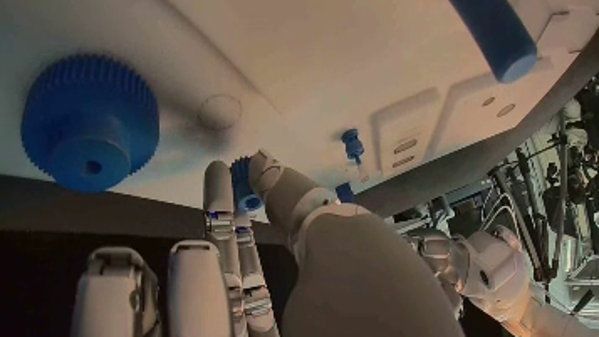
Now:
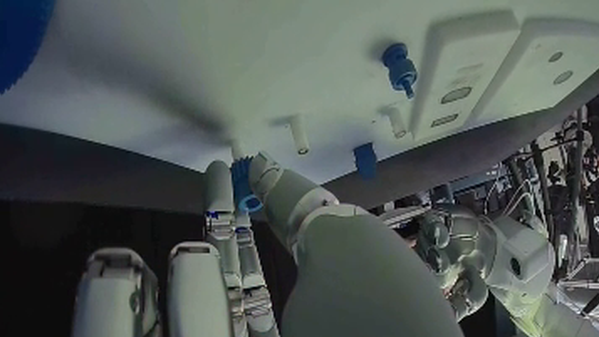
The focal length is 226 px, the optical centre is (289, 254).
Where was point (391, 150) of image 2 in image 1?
[364, 186]
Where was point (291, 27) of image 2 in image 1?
[279, 138]
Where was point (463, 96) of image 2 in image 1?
[412, 145]
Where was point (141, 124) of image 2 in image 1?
[187, 190]
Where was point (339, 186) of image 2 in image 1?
hidden
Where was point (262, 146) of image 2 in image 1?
hidden
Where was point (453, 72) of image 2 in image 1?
[396, 137]
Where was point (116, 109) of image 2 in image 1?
[174, 183]
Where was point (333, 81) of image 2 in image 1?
[309, 155]
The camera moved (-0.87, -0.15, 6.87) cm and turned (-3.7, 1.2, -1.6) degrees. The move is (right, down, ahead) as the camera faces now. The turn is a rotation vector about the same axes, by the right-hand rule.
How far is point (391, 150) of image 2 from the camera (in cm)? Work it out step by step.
Same point in image 1: (364, 186)
Lens distortion: too large to triangulate
Depth ≈ 22.1 cm
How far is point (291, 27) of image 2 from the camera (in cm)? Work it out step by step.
Same point in image 1: (279, 138)
Lens distortion: too large to triangulate
Depth ≈ 7.1 cm
